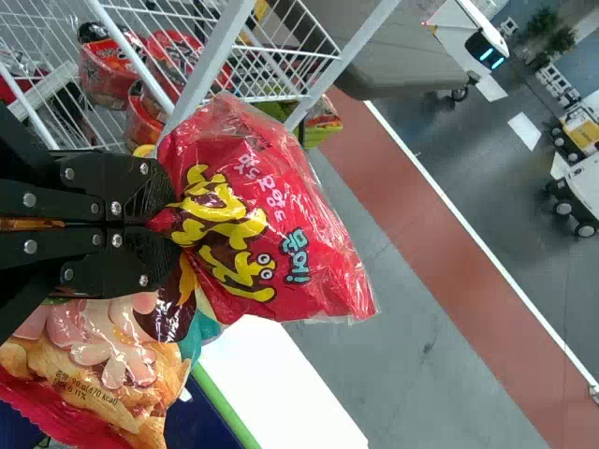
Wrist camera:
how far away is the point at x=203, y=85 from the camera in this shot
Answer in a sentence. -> The point at x=203, y=85 sits about 14.8 inches away.
